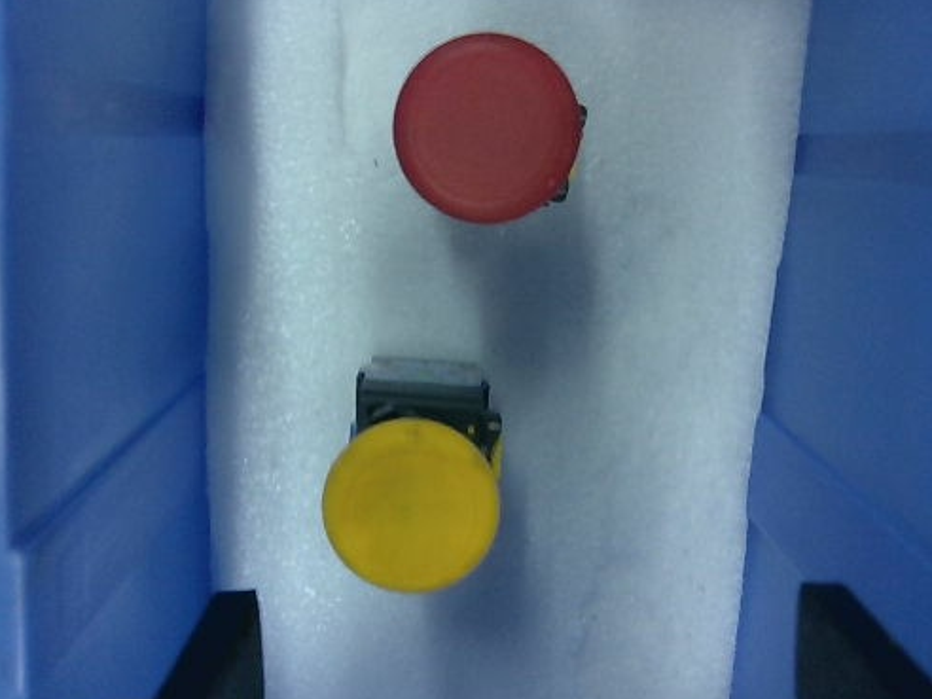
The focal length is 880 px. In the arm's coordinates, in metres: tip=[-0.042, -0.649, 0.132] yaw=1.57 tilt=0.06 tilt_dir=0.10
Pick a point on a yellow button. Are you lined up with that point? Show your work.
Yellow button: pixel (413, 504)
Going straight down, the gripper lands at: (508, 523)
Gap right in the picture: about -0.021 m
Gap up in the picture: about 0.005 m
Picture right, in the arm's axes = (cos(yaw), sin(yaw)) = (cos(1.57), sin(1.57)) = (0.001, 1.000)
Picture up, in the arm's axes = (-sin(yaw), cos(yaw)) = (-1.000, 0.001)
Move = gap right * picture right + gap up * picture up = -0.021 * (0.001, 1.000) + 0.005 * (-1.000, 0.001) = (-0.005, -0.021) m
Target = tip + move = (-0.042, -0.649) + (-0.005, -0.021) = (-0.047, -0.670) m
Length of the move = sqrt((-0.005)^2 + (-0.021)^2) = 0.022 m
Lined up (within 0.02 m)? 0.022 >= 0.02, so no
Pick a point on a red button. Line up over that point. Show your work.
Red button: pixel (485, 125)
Going straight down, the gripper lands at: (508, 523)
Gap right in the picture: about -0.005 m
Gap up in the picture: about 0.088 m
Picture right, in the arm's axes = (cos(yaw), sin(yaw)) = (cos(1.57), sin(1.57)) = (0.001, 1.000)
Picture up, in the arm's axes = (-sin(yaw), cos(yaw)) = (-1.000, 0.001)
Move = gap right * picture right + gap up * picture up = -0.005 * (0.001, 1.000) + 0.088 * (-1.000, 0.001) = (-0.088, -0.005) m
Target = tip + move = (-0.042, -0.649) + (-0.088, -0.005) = (-0.130, -0.654) m
Length of the move = sqrt((-0.088)^2 + (-0.005)^2) = 0.088 m
Already lined up (within 0.02 m)? 0.088 >= 0.02, so no
